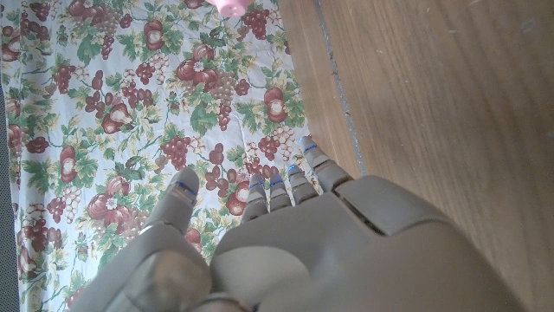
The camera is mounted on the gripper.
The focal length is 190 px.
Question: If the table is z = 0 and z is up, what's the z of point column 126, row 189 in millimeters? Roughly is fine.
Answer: ~521 mm

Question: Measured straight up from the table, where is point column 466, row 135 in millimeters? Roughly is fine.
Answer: ~0 mm

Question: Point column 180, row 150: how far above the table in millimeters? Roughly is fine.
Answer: ~360 mm

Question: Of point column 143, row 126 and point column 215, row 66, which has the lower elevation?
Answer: point column 215, row 66

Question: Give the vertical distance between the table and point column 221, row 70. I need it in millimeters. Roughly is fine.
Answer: ~204 mm

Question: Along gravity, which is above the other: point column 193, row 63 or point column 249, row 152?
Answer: point column 193, row 63

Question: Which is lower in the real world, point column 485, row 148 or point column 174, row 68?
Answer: point column 485, row 148

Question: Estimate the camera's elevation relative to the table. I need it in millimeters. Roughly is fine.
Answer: ~120 mm

